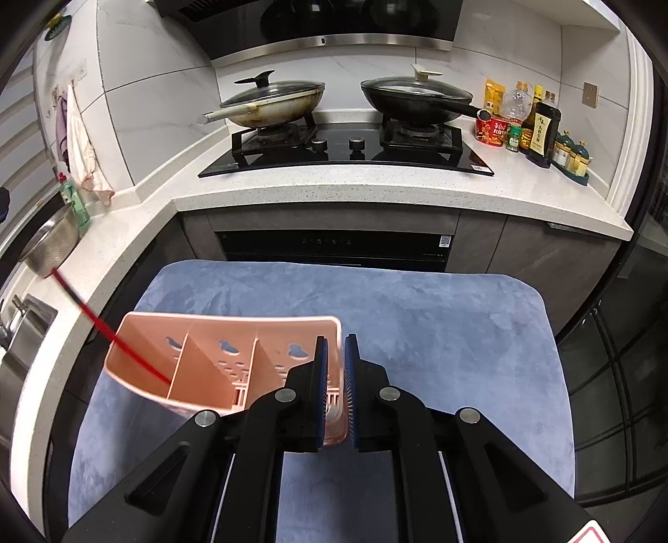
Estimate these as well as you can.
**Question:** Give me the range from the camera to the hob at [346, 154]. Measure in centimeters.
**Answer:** 57.6

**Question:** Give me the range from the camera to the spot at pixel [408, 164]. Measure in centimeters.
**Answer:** 53.0

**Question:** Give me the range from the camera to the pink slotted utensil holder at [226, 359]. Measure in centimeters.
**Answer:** 20.3

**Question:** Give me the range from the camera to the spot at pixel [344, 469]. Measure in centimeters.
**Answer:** 20.7

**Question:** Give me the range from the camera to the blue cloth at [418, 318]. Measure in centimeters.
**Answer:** 32.2

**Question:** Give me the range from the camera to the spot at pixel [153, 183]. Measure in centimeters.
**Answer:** 57.8

